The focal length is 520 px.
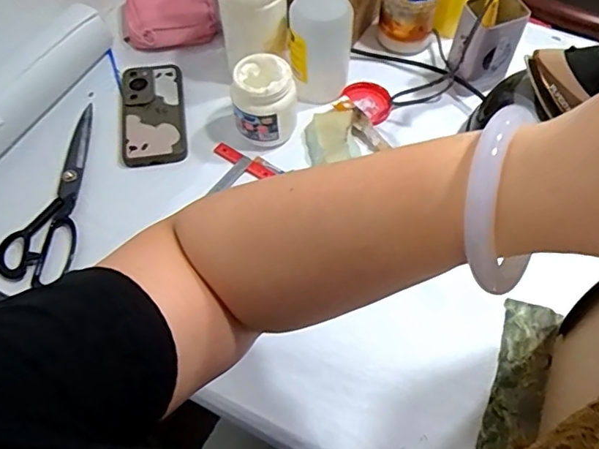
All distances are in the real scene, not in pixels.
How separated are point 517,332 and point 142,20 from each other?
0.646m

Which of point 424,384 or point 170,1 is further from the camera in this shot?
point 170,1

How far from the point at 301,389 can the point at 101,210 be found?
0.321 m

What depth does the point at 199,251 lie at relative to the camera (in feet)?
1.079

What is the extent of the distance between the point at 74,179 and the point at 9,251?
107 mm

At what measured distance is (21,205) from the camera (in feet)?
2.352

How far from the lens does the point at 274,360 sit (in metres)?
0.511

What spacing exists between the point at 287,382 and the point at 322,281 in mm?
254

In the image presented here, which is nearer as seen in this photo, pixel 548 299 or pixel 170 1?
pixel 548 299

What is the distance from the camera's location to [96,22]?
726 millimetres

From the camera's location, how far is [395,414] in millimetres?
493

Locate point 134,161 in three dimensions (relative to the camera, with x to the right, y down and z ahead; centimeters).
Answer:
(-20.4, -7.7, 65.2)

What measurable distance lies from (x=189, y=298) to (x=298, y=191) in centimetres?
9.8

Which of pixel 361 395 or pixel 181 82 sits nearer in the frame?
pixel 361 395

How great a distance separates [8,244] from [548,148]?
0.582 meters

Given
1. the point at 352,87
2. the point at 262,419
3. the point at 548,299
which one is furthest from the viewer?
the point at 352,87

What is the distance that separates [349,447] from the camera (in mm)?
479

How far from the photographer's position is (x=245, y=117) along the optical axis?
0.621 metres

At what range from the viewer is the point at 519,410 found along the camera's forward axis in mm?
491

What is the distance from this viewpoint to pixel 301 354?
517 millimetres

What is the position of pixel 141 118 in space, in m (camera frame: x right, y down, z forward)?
(-0.204, -0.138, 0.682)

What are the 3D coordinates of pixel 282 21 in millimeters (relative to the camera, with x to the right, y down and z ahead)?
(-21, -255, 652)

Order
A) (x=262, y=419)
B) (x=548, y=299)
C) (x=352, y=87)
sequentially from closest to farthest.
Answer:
(x=262, y=419), (x=548, y=299), (x=352, y=87)
